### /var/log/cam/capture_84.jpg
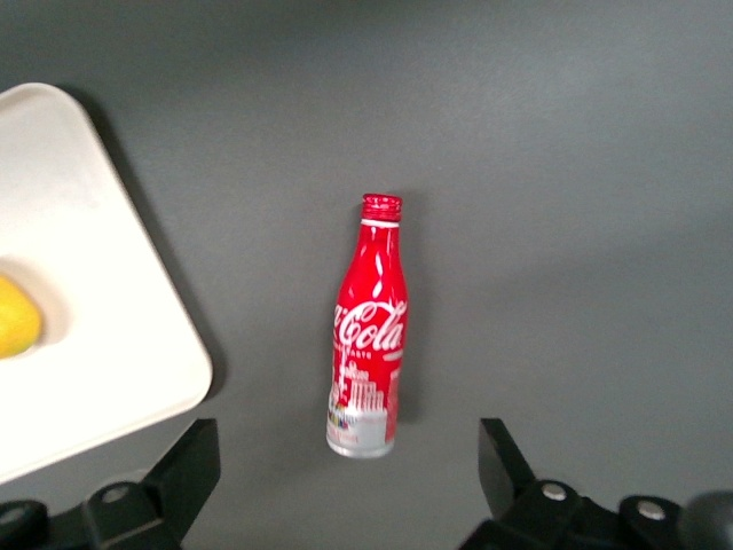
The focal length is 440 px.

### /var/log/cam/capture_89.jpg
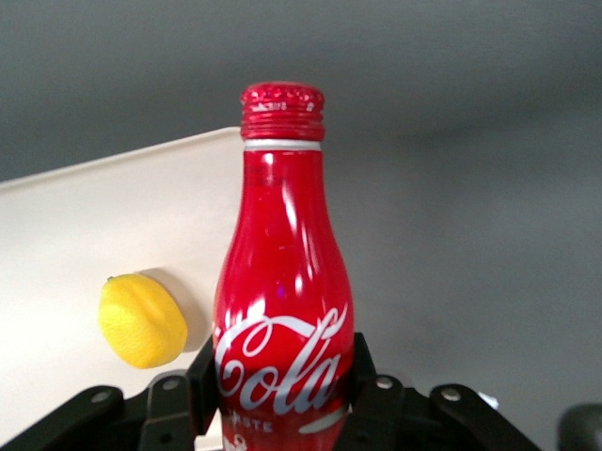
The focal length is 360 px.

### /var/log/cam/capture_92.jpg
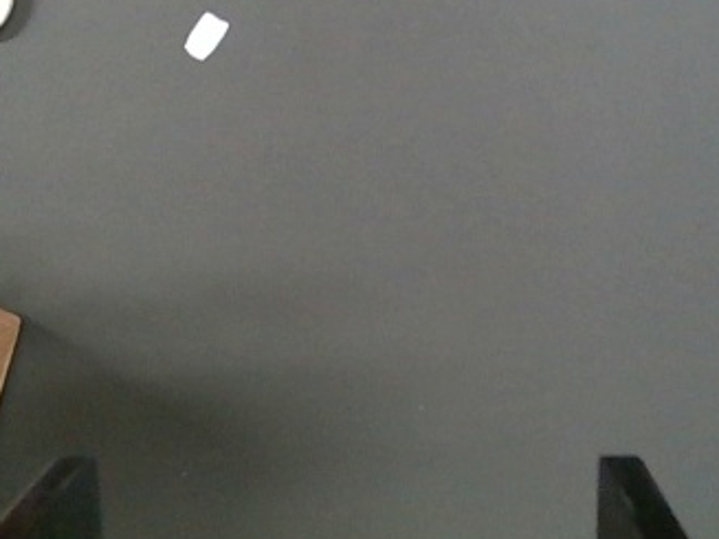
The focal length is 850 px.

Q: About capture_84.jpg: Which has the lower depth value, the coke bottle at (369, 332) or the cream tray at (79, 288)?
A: coke bottle
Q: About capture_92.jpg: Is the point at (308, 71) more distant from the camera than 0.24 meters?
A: Yes
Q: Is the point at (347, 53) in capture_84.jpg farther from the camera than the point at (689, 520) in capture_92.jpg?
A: No
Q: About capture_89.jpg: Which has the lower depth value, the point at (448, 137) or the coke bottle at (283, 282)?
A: coke bottle at (283, 282)
